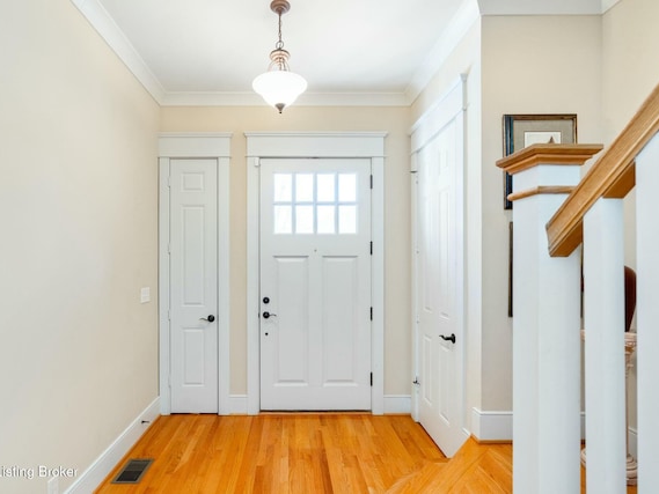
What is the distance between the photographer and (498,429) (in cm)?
211

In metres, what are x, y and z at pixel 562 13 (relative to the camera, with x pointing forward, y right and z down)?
(2.16, 1.26, -1.27)

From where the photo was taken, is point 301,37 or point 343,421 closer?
point 301,37

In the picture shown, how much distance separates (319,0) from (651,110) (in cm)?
199

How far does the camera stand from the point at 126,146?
2.75 metres

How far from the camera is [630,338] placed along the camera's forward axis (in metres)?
1.50

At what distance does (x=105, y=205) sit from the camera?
2433 mm

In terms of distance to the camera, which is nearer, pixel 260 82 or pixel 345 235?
pixel 260 82

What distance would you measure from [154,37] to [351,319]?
2.60m

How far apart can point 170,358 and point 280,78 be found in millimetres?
2502

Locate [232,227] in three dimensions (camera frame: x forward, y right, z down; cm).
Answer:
(341, -85, -17)

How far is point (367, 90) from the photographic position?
11.2 feet

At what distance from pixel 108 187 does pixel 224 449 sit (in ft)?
6.42

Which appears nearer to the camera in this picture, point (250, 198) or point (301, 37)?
point (301, 37)

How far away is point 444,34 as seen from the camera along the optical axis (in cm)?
255

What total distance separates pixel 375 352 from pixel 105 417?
6.84 ft

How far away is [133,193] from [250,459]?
206 cm

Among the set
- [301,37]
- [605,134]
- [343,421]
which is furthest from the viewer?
[343,421]

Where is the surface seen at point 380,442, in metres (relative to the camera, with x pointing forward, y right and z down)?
(2.91, 0.37, 1.45)

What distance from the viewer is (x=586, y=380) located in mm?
828

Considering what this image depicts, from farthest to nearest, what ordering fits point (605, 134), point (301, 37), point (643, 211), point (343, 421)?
point (343, 421) → point (301, 37) → point (605, 134) → point (643, 211)

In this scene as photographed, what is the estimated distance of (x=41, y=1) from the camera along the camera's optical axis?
5.81 feet

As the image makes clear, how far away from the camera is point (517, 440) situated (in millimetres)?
1037
